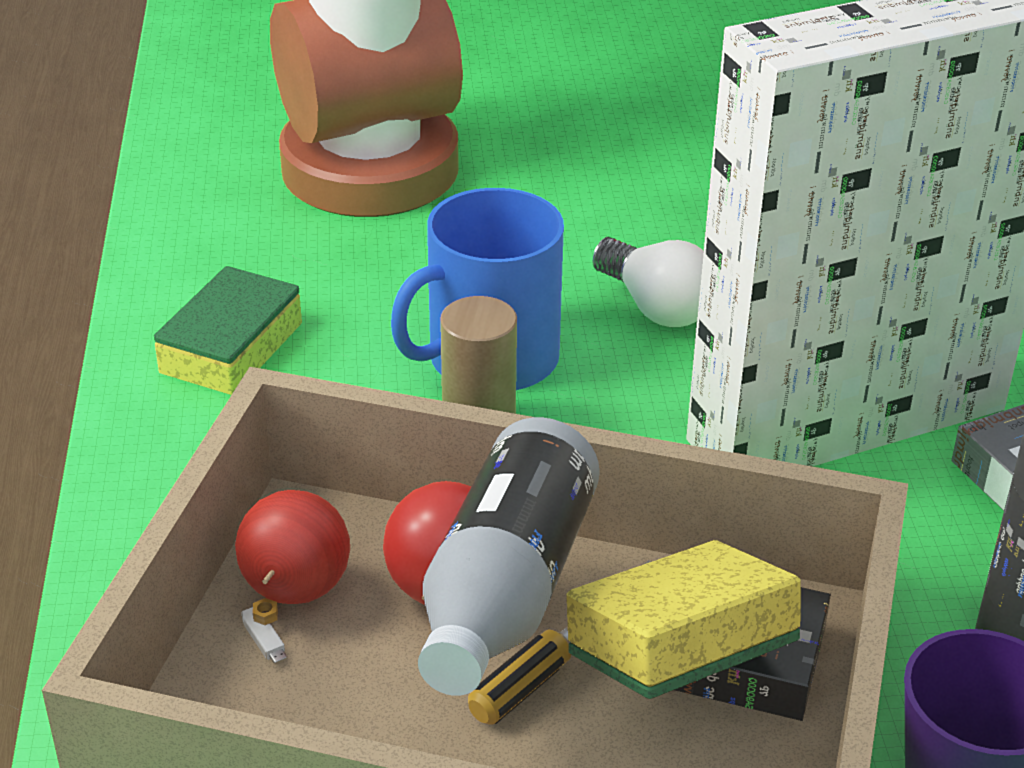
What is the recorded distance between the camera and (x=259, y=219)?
4.185ft

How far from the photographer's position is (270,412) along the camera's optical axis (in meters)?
1.01

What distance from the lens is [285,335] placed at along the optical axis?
1.15 m

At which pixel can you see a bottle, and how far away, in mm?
(505,550), 819 mm

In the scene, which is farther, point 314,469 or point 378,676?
point 314,469

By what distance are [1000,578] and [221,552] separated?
42.6cm

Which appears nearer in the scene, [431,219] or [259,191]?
[431,219]

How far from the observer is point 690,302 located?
114.0cm

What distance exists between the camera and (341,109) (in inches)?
48.30

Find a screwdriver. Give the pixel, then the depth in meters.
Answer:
(519, 676), 0.893 meters

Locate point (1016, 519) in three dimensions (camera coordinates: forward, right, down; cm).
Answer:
(87.6, 25.5, 6.8)

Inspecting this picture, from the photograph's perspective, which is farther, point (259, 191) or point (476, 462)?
point (259, 191)

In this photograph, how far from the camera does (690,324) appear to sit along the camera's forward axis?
3.863ft

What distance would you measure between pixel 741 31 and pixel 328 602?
38.1 centimetres

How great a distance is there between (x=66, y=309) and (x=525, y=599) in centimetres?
191.2

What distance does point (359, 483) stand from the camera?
1.03m

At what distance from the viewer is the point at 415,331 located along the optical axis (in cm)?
116.8

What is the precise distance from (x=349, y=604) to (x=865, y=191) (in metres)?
0.36

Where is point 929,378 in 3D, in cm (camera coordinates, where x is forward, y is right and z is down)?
(105.8, 25.5, -0.3)
